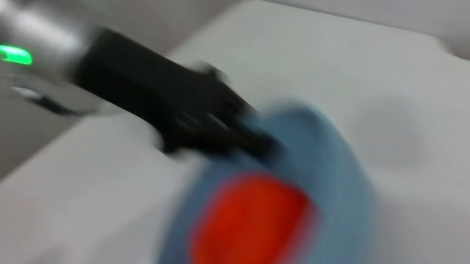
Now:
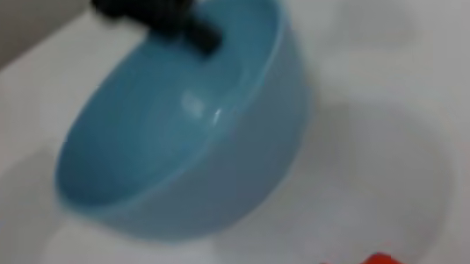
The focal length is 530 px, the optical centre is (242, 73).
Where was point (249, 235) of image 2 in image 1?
out of view
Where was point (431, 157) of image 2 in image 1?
[371, 226]
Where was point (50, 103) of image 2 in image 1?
[45, 210]
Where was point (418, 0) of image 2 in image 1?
[353, 95]
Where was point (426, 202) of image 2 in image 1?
out of view
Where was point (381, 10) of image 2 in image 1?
[325, 105]
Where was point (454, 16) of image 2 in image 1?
[381, 107]
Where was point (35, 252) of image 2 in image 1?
out of view
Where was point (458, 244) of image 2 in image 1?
out of view
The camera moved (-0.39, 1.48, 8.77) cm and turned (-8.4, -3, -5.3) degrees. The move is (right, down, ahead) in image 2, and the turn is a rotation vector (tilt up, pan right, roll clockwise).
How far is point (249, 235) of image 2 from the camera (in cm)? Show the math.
In image 1: out of view, so can't triangulate
Depth ≈ 32.7 cm
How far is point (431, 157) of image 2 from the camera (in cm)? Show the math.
In image 1: (371, 226)
Lens distortion: small
Without the rotation = (371, 226) rotated by (8.4, 3, 5.3) degrees = (385, 158)
Parallax in x = 385 − 431 = -46 px
Pixels from centre = 385 − 242 = 143 px
Depth = (focal length × move right − pixels from centre × move ahead) / parallax = (530 × (-0.39) − 143 × 8.77) / (-46) = (-206.7 − 1254.11) / (-46) = -1460.81 / (-46) = 31.8 cm
